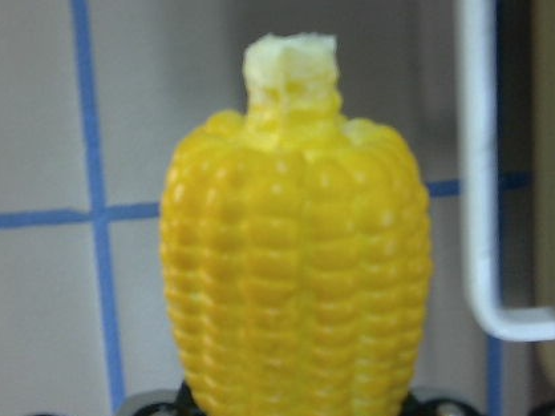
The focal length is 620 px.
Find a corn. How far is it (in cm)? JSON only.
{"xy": [296, 243], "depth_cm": 9.8}
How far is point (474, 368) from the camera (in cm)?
39.9
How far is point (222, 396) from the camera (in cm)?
10.9
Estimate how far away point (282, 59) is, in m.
0.102
